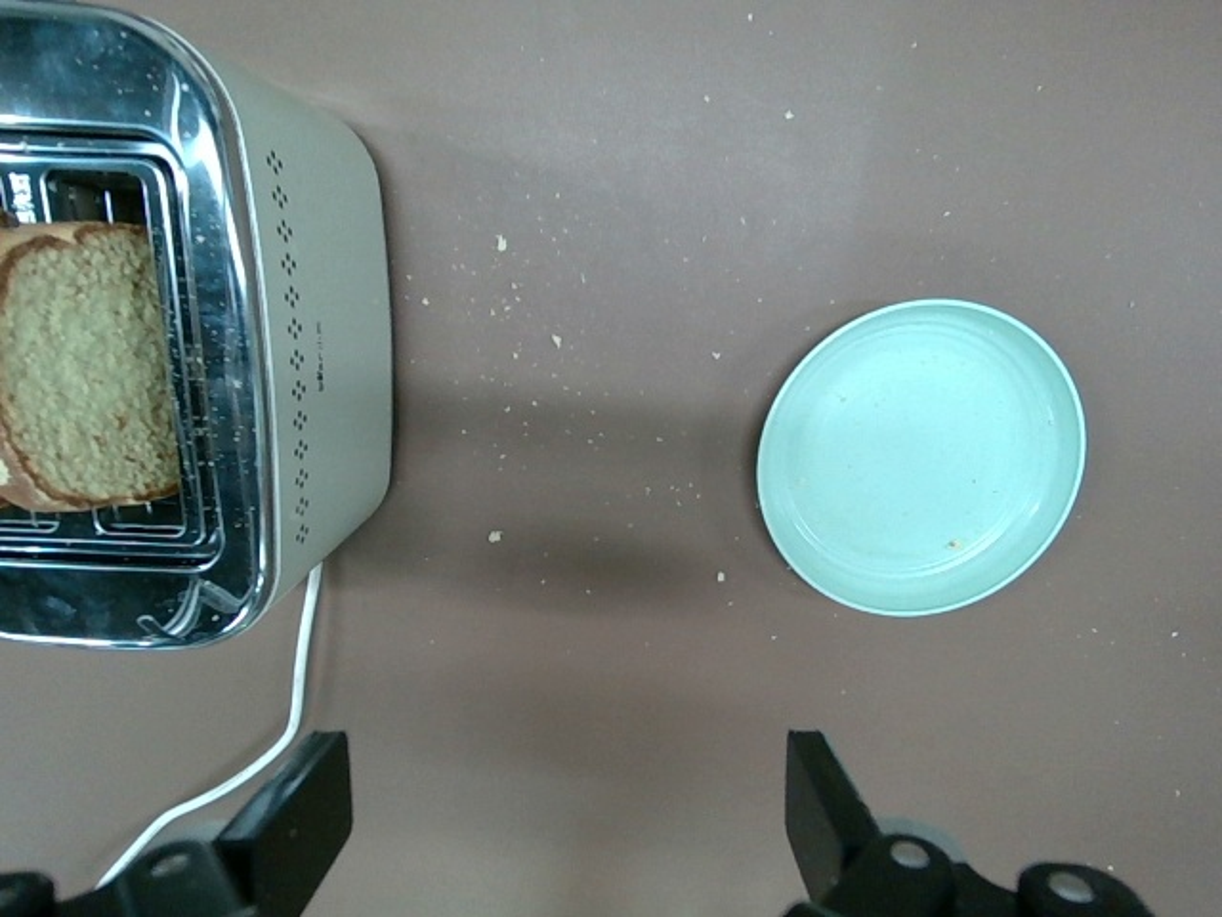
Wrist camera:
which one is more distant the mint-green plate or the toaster mint-green plate
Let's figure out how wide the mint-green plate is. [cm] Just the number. 19.9
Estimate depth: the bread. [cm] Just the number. 27.0
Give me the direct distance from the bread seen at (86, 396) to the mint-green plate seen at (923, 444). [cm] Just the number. 43.5
